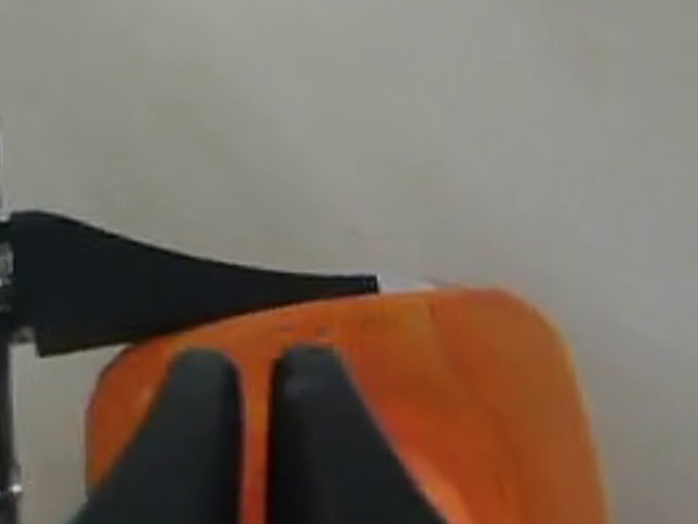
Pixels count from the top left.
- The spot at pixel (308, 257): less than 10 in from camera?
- no
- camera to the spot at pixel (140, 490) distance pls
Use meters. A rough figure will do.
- about 0.09 m
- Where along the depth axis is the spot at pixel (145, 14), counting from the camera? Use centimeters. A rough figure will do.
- about 63 cm
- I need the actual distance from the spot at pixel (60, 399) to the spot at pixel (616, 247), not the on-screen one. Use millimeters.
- about 215 mm
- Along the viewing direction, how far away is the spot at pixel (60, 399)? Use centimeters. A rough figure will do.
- about 48 cm
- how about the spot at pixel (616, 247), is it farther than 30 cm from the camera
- yes
